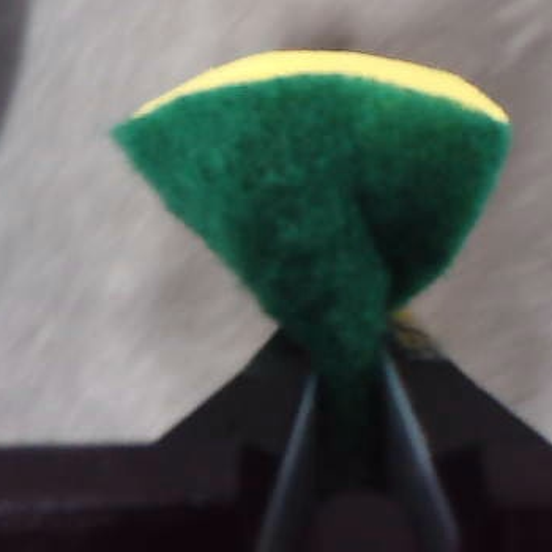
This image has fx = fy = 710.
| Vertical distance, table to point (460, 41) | 0.0 inches |
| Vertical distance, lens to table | 6.3 inches |
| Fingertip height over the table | 1.0 inches |
